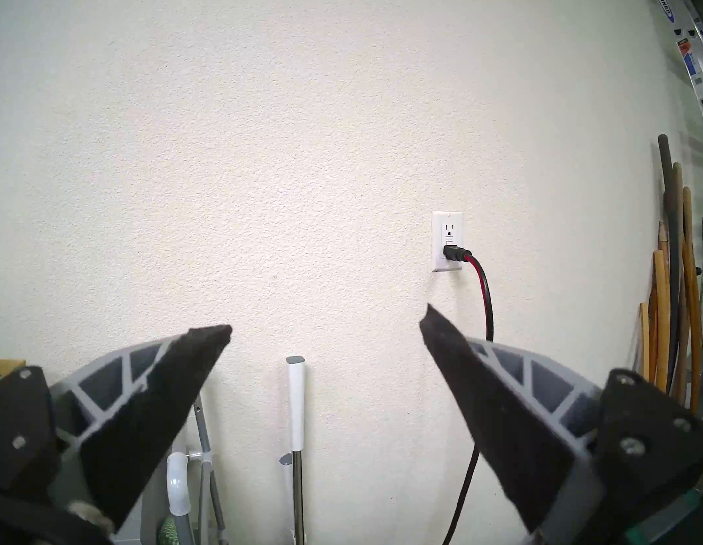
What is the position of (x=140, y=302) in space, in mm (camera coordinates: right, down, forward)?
(-321, 50, 452)

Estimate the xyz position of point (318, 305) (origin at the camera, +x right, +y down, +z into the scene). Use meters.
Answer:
(-0.055, 0.058, 0.553)

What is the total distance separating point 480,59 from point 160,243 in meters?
0.70

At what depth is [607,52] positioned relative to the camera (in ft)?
2.49

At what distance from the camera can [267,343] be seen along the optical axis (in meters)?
0.53

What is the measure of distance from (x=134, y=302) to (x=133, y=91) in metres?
0.32

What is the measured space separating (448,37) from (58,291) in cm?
82.9

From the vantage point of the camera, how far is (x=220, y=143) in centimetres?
46.3

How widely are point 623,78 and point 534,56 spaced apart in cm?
44.0

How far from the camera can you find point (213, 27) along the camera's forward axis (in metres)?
0.43

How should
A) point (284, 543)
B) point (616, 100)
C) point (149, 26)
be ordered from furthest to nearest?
point (616, 100), point (284, 543), point (149, 26)

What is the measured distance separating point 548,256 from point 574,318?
0.20 meters

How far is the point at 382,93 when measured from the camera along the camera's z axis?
54.1 centimetres

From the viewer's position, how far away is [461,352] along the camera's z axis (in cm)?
9.0

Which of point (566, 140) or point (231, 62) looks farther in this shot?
point (566, 140)

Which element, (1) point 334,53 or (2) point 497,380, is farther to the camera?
(1) point 334,53

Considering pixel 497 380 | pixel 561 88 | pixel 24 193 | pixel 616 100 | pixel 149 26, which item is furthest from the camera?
pixel 616 100

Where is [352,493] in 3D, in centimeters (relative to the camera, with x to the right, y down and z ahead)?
(0.6, 44.7, 62.7)

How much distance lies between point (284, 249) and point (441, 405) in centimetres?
46.0

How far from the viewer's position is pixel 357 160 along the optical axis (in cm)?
54.3

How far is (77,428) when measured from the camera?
0.194ft

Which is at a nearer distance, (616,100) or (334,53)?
(334,53)

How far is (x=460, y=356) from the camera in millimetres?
90
